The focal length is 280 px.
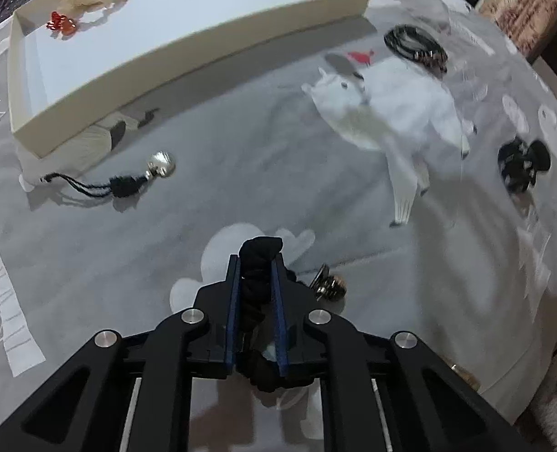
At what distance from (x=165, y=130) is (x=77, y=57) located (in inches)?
5.09

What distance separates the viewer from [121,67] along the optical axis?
0.406 feet

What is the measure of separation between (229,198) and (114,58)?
154 mm

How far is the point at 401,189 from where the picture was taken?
0.166 m

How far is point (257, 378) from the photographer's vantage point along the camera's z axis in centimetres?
11.5

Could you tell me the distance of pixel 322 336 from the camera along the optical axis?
0.246 ft

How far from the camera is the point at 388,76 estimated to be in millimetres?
198

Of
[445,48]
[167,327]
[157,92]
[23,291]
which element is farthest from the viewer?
[445,48]

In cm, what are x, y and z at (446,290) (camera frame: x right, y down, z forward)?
(10.5, 4.3, 15.1)

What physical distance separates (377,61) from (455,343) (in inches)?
8.84

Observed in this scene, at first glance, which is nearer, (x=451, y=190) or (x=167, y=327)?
(x=167, y=327)

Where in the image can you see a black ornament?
(522, 164)

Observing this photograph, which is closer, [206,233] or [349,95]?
[206,233]

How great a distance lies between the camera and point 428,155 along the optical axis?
178 mm

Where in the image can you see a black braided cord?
(262, 246)

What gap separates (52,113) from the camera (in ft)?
0.371

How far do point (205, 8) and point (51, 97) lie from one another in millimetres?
158

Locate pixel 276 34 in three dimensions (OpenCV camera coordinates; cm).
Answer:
(0.2, -14.9, 18.5)

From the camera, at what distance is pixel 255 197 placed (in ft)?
0.489
